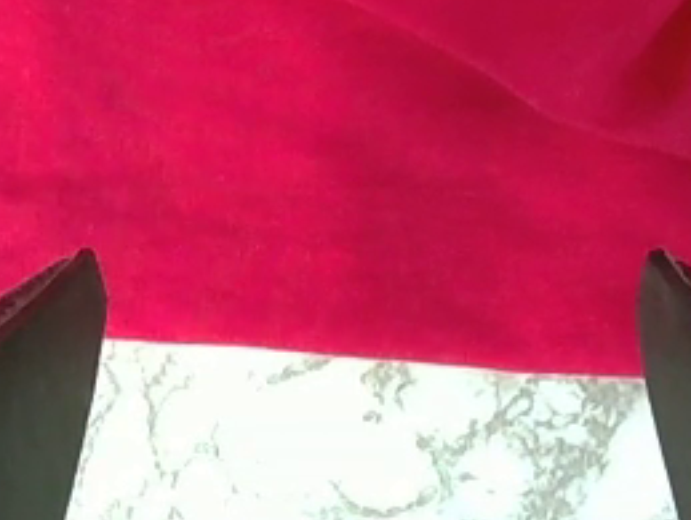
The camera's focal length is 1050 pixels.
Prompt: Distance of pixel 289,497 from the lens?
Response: Maybe 23.6 cm.

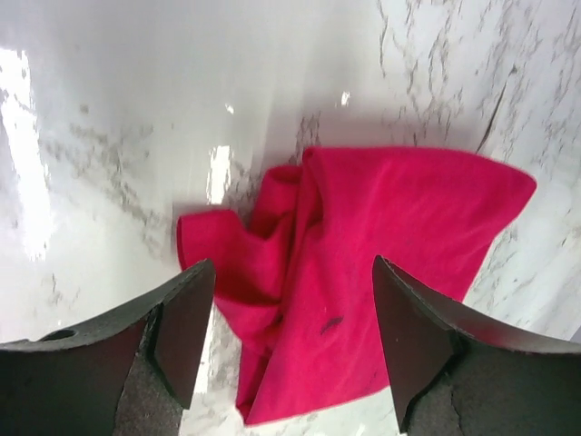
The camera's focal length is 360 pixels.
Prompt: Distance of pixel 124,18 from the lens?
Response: Maybe 13.9 cm.

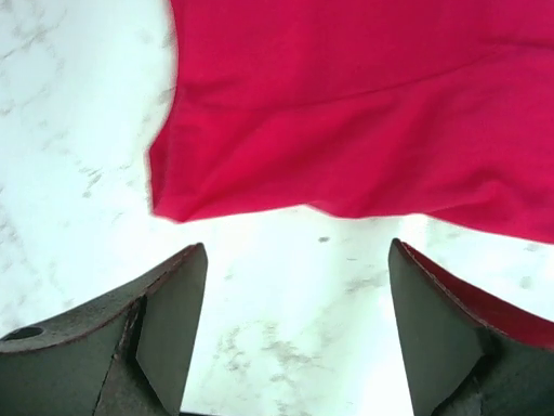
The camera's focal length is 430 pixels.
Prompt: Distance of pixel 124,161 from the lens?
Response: Maybe 31.9 cm.

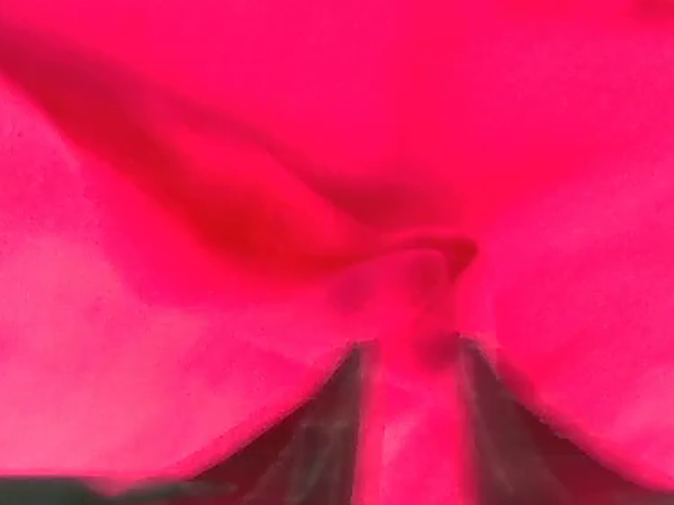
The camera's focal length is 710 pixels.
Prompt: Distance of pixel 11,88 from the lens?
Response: Maybe 14.8 cm.

